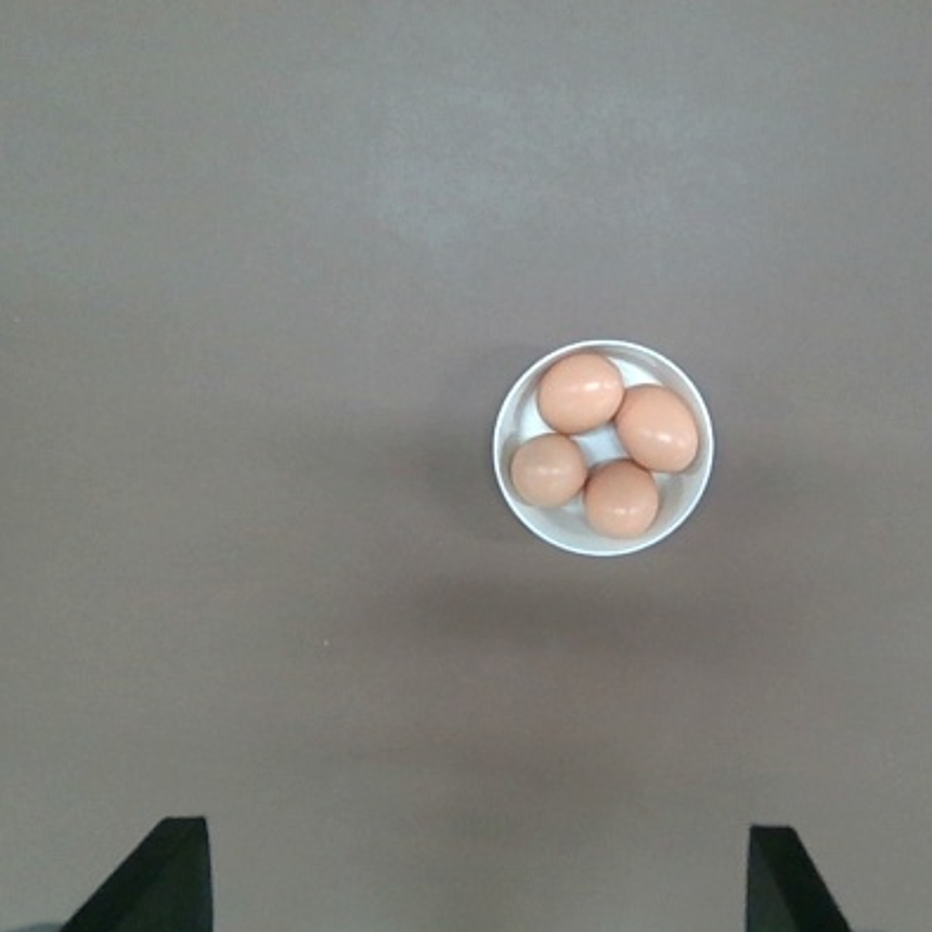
lateral correction for the white bowl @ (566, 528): Right.
up-down alignment to the white bowl, tool frame: Up: 0.3 inches.
gripper approach offset of the egg @ (580, 389): 13.3 inches.
left or right from the jaws to the egg @ (580, 389): Right.
